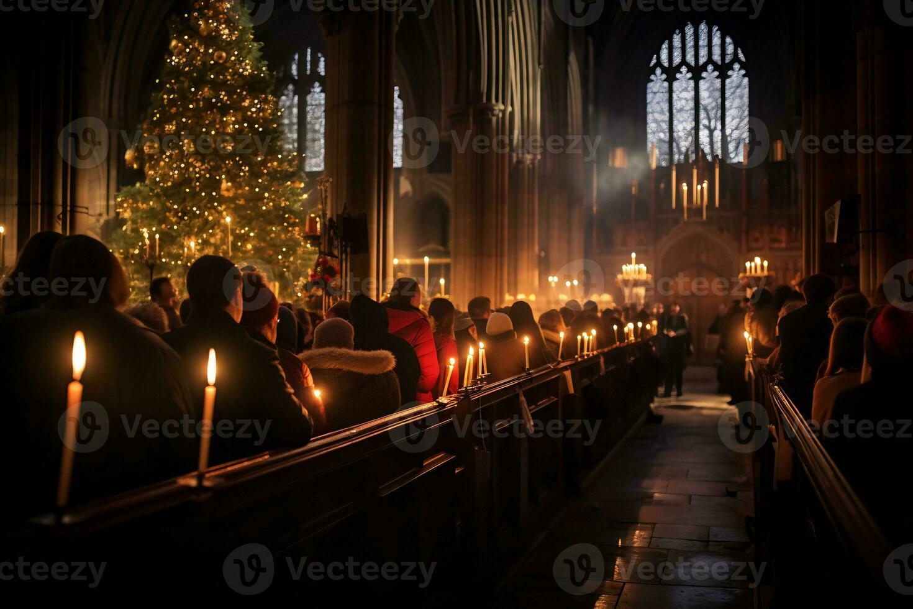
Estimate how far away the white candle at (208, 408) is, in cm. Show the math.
Endpoints: (213, 348), (201, 484)
Real size ≈ 26.7 cm
Size in the image = sqrt((213 - 201)^2 + (484 - 348)^2) = 137 px
Focal length ≈ 830 px
Distance = focal length * real size / size in the image = 830 * 26.7 / 137 = 161.8 cm
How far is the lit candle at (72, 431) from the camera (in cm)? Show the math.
Endpoints: (81, 333), (61, 510)
Real size ≈ 28.2 cm
Size in the image = sqrt((81 - 61)^2 + (510 - 333)^2) = 178 px
Distance = focal length * real size / size in the image = 830 * 28.2 / 178 = 131.5 cm
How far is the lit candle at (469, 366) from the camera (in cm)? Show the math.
Endpoints: (472, 346), (467, 386)
Real size ≈ 19.2 cm
Size in the image = sqrt((472 - 467)^2 + (386 - 346)^2) = 40 px
Distance = focal length * real size / size in the image = 830 * 19.2 / 40 = 398.4 cm
